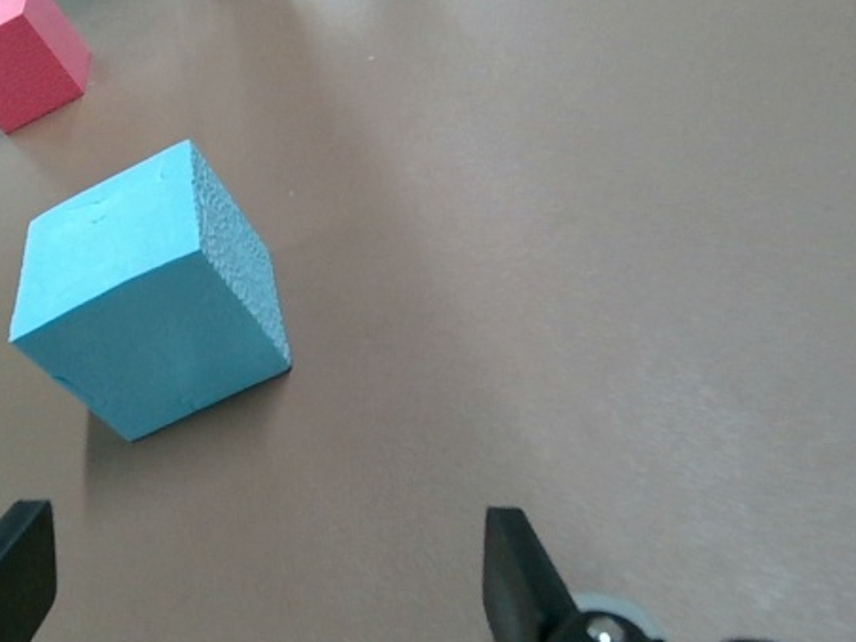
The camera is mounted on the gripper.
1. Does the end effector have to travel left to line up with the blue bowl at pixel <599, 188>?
not in the image
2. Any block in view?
yes
